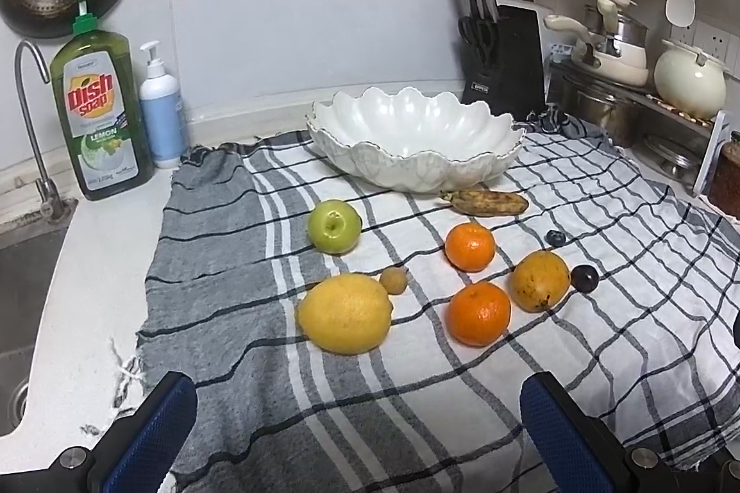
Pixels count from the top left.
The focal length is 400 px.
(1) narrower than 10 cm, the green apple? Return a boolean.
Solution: True
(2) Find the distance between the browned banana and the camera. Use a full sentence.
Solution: The distance from the camera to the browned banana is 40.7 cm.
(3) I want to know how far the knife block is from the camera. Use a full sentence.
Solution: The camera sees the knife block at a depth of 58.7 cm.
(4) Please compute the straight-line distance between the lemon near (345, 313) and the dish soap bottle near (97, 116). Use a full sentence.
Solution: A straight line from the lemon to the dish soap bottle would be 40.9 cm long.
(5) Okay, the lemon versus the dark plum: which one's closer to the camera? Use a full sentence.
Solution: Of the lemon and the dark plum, nearest the camera position is the lemon.
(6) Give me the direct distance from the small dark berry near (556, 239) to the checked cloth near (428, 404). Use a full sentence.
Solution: The real-world distance between the small dark berry and the checked cloth is approximately 24.0 cm.
